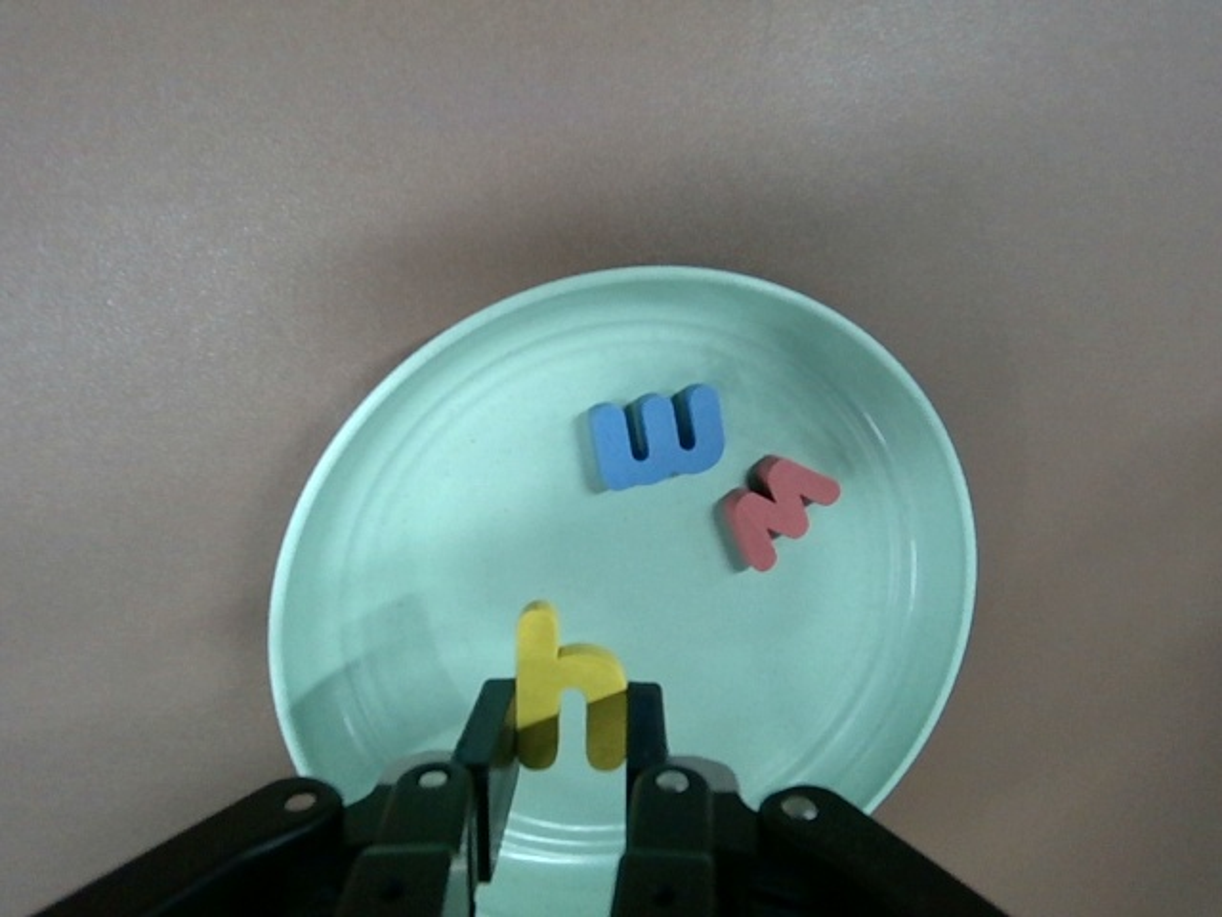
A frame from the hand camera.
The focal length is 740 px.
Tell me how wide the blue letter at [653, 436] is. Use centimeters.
It measures about 2.4 centimeters.
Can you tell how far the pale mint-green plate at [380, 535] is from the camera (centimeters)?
Around 20.3 centimeters.
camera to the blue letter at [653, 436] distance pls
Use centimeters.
The depth is 20.6 centimeters.
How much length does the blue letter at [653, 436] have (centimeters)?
Around 3.9 centimeters, longest side.
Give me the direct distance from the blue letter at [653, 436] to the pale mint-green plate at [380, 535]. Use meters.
Close to 0.080 meters.
